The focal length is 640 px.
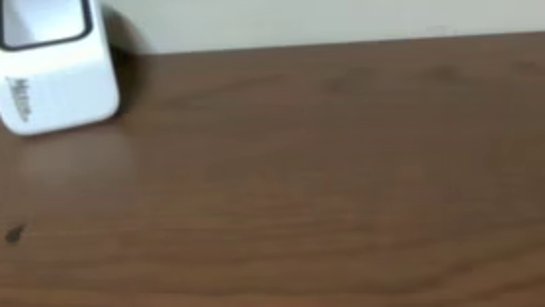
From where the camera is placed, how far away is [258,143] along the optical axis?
46.9 cm

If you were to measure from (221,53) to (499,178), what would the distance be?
0.31 m

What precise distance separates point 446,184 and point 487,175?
2.9 centimetres

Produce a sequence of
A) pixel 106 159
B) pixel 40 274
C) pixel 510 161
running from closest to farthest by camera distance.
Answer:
pixel 40 274
pixel 510 161
pixel 106 159

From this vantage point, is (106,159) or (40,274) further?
(106,159)

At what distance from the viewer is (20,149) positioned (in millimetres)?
498

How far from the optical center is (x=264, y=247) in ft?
1.22

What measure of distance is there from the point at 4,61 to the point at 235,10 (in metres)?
0.20

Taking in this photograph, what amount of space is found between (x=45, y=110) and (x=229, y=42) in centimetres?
18.3

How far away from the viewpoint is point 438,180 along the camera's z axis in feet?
1.33

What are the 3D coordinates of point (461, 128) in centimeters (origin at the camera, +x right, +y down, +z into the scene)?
(14.1, -1.9, 45.7)

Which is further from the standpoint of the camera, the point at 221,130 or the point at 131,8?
the point at 131,8

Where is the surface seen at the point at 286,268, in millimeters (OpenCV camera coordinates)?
(9, 64, 355)

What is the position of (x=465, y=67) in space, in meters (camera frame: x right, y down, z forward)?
(0.169, -0.075, 0.535)

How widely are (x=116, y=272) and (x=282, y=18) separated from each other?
0.30 meters

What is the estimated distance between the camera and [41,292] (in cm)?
36.3

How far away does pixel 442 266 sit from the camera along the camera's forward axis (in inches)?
13.40

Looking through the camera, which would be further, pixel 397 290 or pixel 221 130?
pixel 221 130

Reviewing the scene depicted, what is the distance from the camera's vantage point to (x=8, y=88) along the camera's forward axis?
47.8cm

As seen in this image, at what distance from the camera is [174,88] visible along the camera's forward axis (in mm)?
559

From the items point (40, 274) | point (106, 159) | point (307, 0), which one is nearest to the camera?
point (40, 274)

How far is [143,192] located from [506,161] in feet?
0.80

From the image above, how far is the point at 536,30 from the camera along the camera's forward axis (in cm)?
56.8
